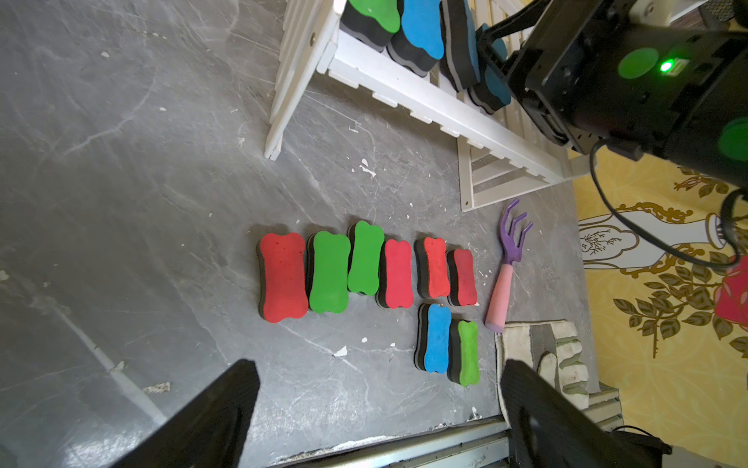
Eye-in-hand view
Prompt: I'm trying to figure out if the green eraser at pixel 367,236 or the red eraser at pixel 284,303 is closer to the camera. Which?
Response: The red eraser is closer to the camera.

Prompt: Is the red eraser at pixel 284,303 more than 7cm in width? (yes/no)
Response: no

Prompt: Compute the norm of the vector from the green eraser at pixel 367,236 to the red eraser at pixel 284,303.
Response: It comes to 10.6cm.

